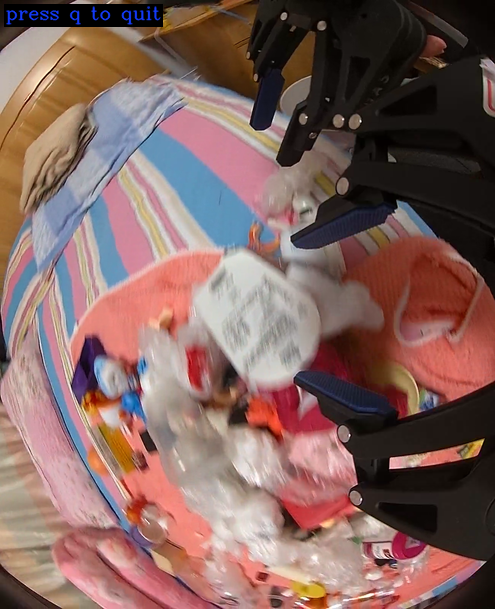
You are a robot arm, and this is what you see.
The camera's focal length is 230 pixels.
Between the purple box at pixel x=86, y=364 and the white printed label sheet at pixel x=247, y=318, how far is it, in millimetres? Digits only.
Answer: 453
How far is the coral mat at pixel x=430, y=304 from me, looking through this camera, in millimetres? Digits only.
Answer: 175
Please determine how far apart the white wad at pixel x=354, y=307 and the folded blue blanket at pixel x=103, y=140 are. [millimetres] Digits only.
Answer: 710
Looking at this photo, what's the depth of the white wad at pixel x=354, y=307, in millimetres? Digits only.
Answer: 166
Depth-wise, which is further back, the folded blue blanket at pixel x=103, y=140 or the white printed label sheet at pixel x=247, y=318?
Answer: folded blue blanket
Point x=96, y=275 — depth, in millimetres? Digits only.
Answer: 458
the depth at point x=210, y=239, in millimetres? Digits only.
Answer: 314
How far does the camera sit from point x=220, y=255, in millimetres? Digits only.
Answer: 305
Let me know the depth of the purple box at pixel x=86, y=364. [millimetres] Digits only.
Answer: 433
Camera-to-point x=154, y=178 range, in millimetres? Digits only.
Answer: 393
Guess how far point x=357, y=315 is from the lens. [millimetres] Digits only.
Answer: 166
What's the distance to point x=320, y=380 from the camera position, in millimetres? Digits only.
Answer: 104
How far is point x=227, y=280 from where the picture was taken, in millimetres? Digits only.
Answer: 205
